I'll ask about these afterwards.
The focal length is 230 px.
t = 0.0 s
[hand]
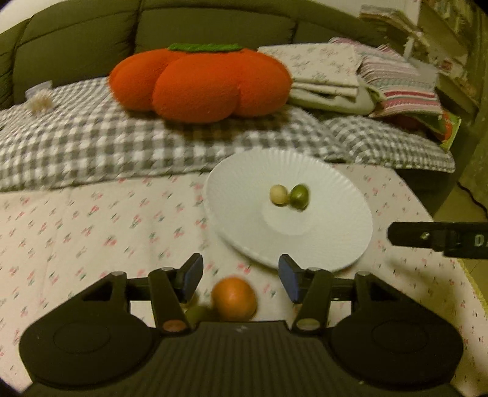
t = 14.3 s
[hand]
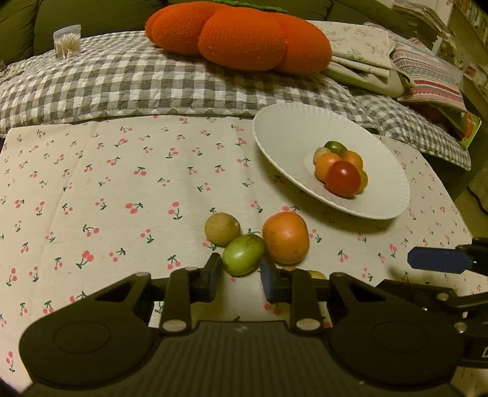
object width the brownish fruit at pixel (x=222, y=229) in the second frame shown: 0.028 m.
